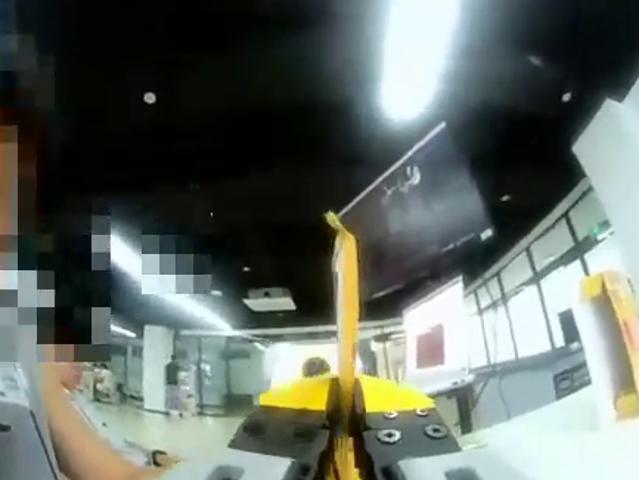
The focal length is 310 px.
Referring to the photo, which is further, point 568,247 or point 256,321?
point 256,321

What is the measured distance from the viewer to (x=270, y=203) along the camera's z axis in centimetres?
312.0

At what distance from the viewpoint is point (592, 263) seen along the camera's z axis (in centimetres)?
266.5

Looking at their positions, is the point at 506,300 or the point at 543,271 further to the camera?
the point at 506,300

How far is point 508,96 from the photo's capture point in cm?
203.7

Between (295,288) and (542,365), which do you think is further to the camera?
(295,288)

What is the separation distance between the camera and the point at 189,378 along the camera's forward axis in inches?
188.63

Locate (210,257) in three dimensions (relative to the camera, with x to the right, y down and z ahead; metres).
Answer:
(-1.440, 0.239, 3.937)

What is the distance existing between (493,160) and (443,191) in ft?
8.029

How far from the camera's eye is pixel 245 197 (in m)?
3.026

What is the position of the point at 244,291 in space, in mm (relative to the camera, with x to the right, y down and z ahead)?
(-1202, 823, 4831)

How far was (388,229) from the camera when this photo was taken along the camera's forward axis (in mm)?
940

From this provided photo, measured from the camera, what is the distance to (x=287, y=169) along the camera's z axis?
2.730 metres

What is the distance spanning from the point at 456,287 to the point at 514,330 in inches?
183.11

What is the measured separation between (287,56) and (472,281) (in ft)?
16.101

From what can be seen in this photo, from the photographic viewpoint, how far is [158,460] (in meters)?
0.714

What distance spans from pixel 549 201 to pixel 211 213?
4.075 metres
